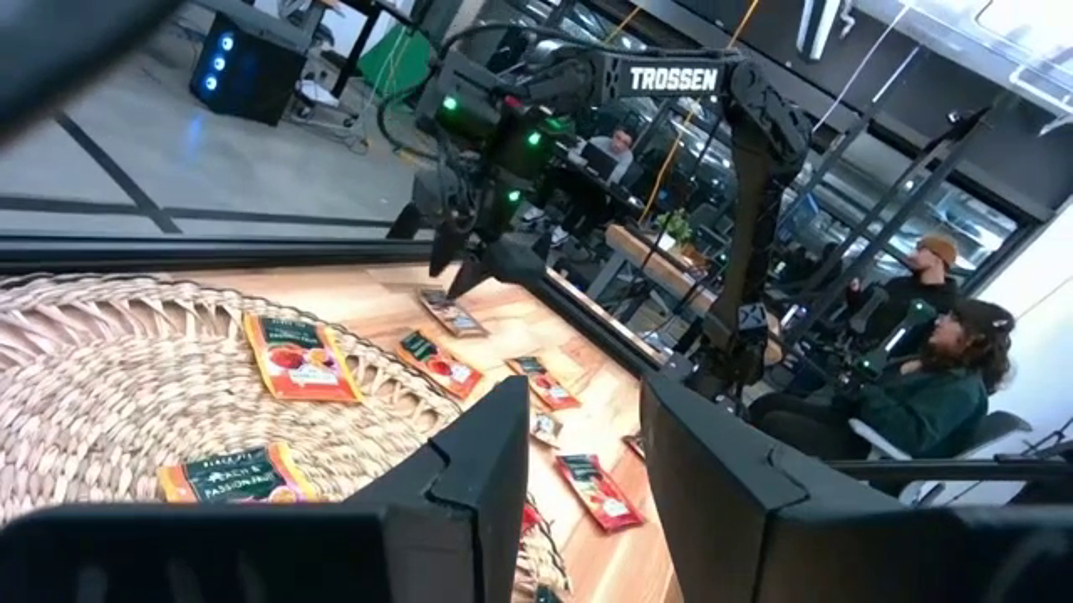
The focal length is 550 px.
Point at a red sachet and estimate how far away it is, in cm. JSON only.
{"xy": [612, 511], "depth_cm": 44.0}
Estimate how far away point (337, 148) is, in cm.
366.3
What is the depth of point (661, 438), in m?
0.090
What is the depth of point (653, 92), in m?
0.514
